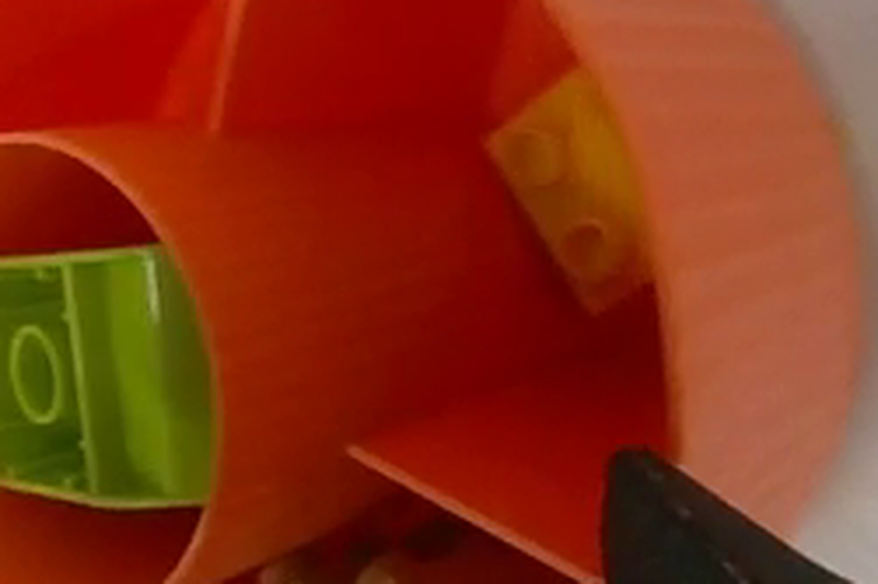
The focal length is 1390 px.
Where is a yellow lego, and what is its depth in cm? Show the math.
Pixel: (564, 159)
Edge pixels: (533, 103), (642, 286)
Apparent size = √((642 − 533)² + (286 − 103)²) = 213 px
Actual size ≈ 3.2 cm
Distance from the camera = focal length × actual size / apparent size = 1390 × 3.2 / 213 = 20.9 cm
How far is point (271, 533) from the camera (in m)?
0.18
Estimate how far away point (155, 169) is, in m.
0.17
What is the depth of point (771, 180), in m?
0.18
